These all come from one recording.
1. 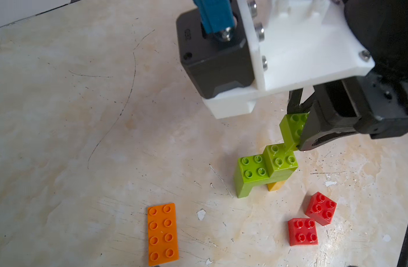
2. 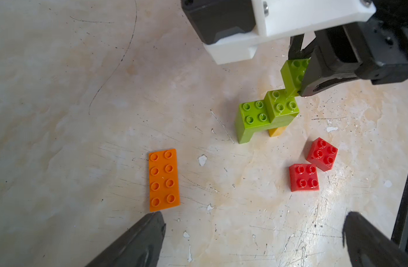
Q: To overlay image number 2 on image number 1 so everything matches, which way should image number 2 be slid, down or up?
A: Down.
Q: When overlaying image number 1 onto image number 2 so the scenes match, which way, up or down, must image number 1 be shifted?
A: Up.
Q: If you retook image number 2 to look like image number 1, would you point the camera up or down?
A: Up.
